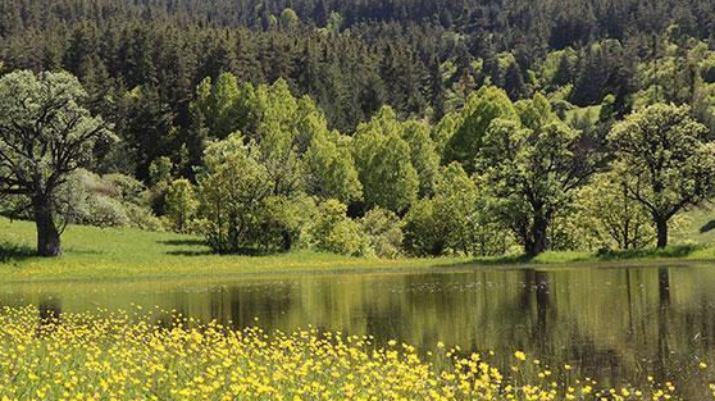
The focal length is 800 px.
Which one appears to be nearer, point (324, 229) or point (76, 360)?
point (76, 360)

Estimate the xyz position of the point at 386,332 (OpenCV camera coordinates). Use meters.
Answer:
(0.88, 4.04, 24.44)

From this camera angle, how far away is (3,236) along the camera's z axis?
2612 inches

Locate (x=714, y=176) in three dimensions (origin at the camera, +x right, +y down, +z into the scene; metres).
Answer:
(29.53, -2.02, 66.75)

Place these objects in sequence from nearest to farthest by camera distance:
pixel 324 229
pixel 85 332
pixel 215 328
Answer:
pixel 85 332 → pixel 215 328 → pixel 324 229

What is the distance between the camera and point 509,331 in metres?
24.1

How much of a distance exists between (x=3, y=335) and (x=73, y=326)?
290 centimetres

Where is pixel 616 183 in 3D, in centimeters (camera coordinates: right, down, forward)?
(2482, -159, 7695)

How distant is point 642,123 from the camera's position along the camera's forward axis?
6892 cm

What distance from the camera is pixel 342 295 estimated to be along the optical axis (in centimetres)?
3845

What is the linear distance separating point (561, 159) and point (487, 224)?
10266mm

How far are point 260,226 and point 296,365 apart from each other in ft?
191

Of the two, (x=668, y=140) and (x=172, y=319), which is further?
(x=668, y=140)

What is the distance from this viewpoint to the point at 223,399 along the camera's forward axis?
10283 millimetres

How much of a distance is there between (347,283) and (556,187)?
27600 millimetres

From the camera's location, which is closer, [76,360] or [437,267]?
[76,360]

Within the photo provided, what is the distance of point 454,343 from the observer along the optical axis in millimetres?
21682

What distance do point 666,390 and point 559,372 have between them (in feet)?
8.20

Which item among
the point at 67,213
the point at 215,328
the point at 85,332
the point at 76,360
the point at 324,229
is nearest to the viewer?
the point at 76,360

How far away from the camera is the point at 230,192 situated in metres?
73.0

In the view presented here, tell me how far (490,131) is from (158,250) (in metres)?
30.9

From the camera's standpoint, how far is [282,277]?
5425cm

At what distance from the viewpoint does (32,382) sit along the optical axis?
528 inches
